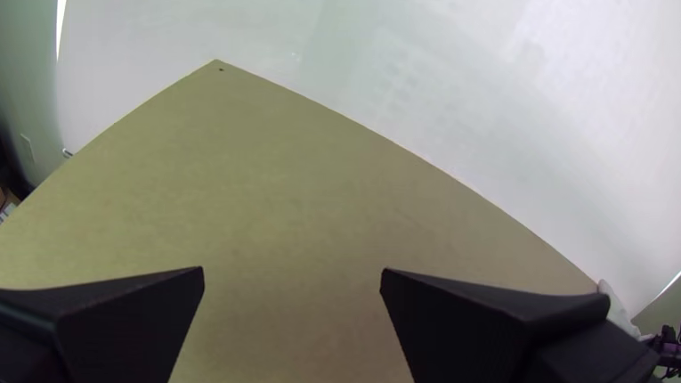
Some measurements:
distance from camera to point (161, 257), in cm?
17.2 centimeters

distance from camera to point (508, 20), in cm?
30.4 centimeters

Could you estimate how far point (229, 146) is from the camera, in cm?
27.2 centimeters

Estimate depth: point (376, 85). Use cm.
39.2 centimeters

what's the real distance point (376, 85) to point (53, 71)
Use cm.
65.1 centimeters

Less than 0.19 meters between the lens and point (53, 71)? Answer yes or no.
no

